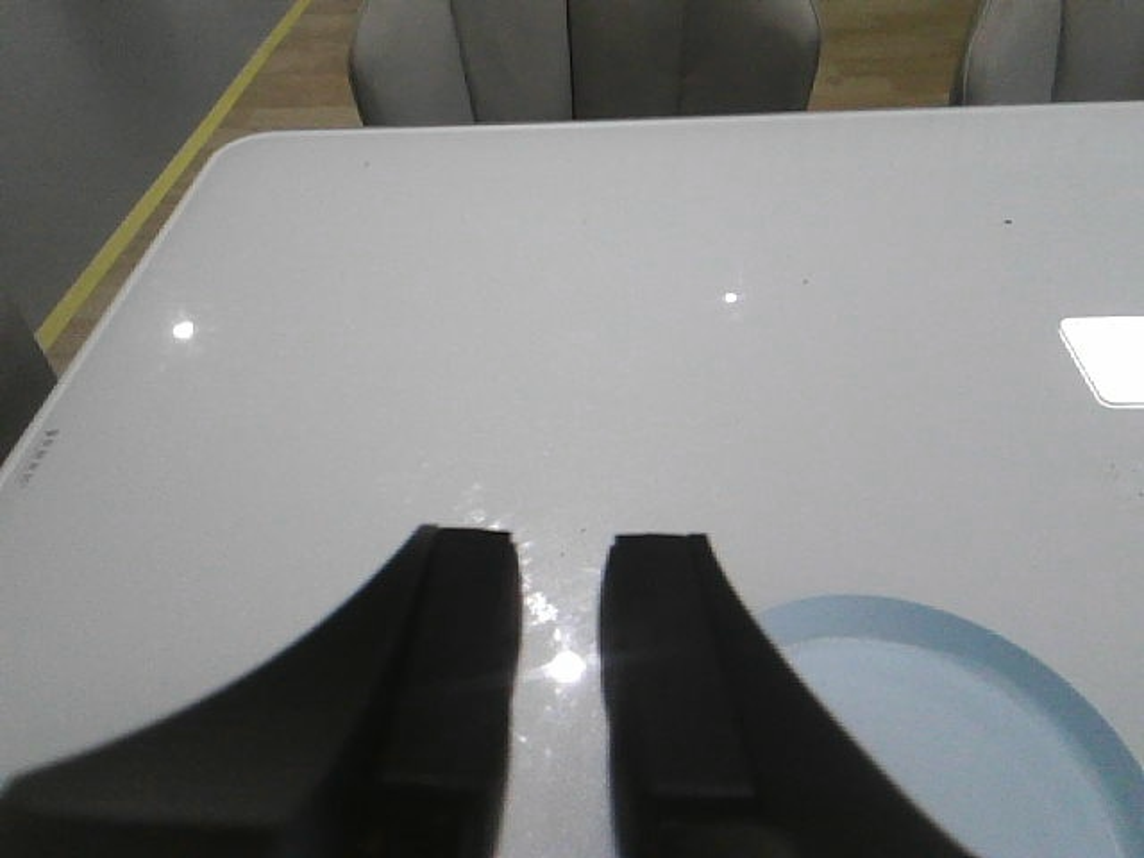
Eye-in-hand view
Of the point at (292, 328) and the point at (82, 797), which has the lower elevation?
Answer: The point at (292, 328).
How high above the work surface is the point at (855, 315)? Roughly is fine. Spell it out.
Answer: Zero centimetres.
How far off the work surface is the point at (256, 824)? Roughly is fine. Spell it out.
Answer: Twenty-nine centimetres.
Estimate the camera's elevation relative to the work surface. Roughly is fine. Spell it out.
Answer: Thirty-five centimetres.
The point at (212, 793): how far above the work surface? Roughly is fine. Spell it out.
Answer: Twenty-nine centimetres.
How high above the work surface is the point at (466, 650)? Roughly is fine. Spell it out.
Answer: Twenty-seven centimetres.
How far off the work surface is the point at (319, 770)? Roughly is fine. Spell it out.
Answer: Twenty-nine centimetres.
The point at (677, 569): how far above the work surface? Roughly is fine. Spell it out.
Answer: Twenty-six centimetres.
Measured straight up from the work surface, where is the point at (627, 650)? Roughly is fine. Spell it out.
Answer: Twenty-seven centimetres.
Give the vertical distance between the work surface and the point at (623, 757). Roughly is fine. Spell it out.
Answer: Twenty-eight centimetres.
